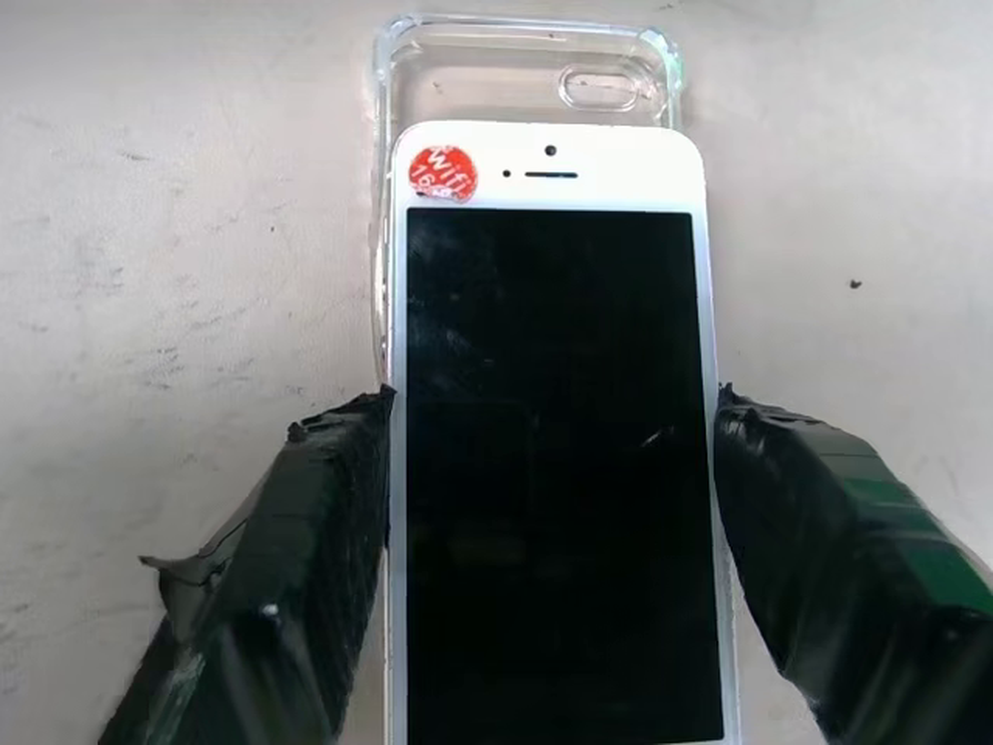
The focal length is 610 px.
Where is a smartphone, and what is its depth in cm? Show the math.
Location: (560, 593)
Edges: (391, 433), (711, 433)
Apparent size = 711 - 391 = 320 px
Physical size ≈ 5.2 cm
Depth = focal length * physical size / apparent size = 610 * 5.2 / 320 = 9.9 cm
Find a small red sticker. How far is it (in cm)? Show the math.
Location: (442, 171)
Edges: (409, 166), (477, 177)
Apparent size = sqrt((477 - 409)^2 + (177 - 166)^2) = 69 px
Physical size ≈ 1.2 cm
Depth = focal length * physical size / apparent size = 610 * 1.2 / 69 = 10.6 cm
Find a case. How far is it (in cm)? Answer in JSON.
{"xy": [439, 65], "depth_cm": 11.6}
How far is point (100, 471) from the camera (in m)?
0.101
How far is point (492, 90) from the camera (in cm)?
11.8
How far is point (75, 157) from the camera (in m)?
0.107
